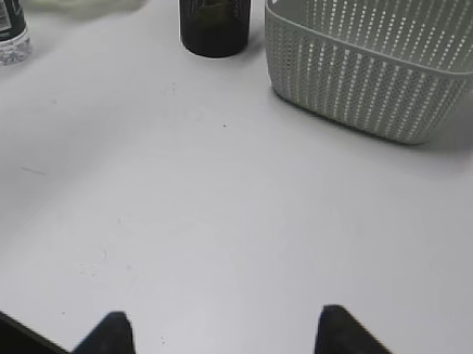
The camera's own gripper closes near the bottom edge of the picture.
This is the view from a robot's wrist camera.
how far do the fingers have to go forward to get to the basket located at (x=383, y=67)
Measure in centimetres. ~35.7 centimetres
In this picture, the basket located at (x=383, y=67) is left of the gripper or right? Right
